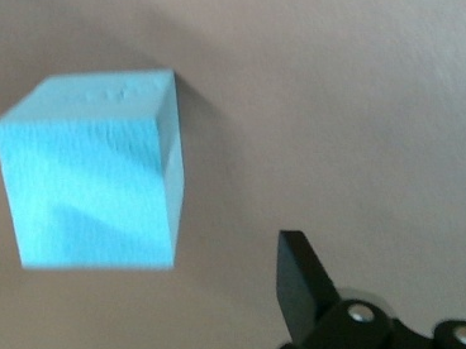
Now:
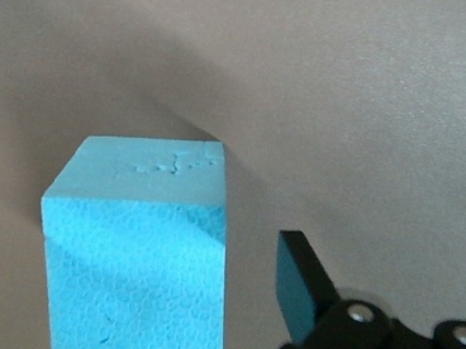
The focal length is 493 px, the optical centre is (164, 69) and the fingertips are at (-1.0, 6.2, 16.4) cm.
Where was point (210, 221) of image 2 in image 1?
[145, 135]
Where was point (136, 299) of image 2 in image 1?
[87, 208]
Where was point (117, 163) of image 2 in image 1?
[69, 95]
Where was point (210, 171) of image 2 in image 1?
[154, 94]
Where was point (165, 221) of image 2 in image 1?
[105, 138]
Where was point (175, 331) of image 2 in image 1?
[126, 234]
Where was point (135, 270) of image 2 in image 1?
[82, 183]
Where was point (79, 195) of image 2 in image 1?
[25, 120]
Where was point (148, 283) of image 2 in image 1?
[96, 194]
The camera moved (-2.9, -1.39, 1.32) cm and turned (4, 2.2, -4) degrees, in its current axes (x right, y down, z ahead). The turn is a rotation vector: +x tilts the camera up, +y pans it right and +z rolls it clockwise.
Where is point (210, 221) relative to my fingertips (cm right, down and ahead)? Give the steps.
Match in image 1: (145, 135)
Lens distortion: small
With the camera's turn undone = (145, 135) rotated by (-4, -2.2, 4) degrees = (120, 168)
Parallax in x = 120 - 210 = -90 px
Pixels from centre = 120 - 164 = -44 px
Depth = (focal length * move right - pixels from centre * move ahead) / parallax = (493 * (-2.9) - (-44) * 1.32) / (-90) = (-1429.7 - (-58.08)) / (-90) = -1371.62 / (-90) = 15.2 cm
Right of the camera = (x - centre x) * depth / focal length = (210 - 164) * 15.2 / 493 = 1.4 cm
Down from the camera = (y - centre y) * depth / focal length = (221 - 69) * 15.2 / 493 = 4.7 cm
Offset = (right, down, depth) - fingertips = (1.4, 4.7, 15.2) - (-1.0, 6.2, 16.4) = (2.4, -1.5, -1.2) cm
Would the fingertips close on that exact spot? maybe
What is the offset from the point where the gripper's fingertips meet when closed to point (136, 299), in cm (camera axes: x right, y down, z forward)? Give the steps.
Match in image 1: (87, 208)
Lens distortion: small
With the camera's turn undone = (87, 208) rotated by (-4, -2.2, 4) degrees = (54, 240)
Parallax in x = 54 - 136 = -82 px
Pixels from centre = 54 - 164 = -110 px
Depth = (focal length * move right - pixels from centre * move ahead) / parallax = (493 * (-2.9) - (-110) * 1.32) / (-82) = (-1429.7 - (-145.2)) / (-82) = -1284.5 / (-82) = 15.7 cm
Right of the camera = (x - centre x) * depth / focal length = (136 - 164) * 15.7 / 493 = -0.9 cm
Down from the camera = (y - centre y) * depth / focal length = (299 - 69) * 15.7 / 493 = 7.3 cm
Offset = (right, down, depth) - fingertips = (-0.9, 7.3, 15.7) - (-1.0, 6.2, 16.4) = (0.1, 1.1, -0.7) cm
Would the fingertips close on that exact spot? maybe
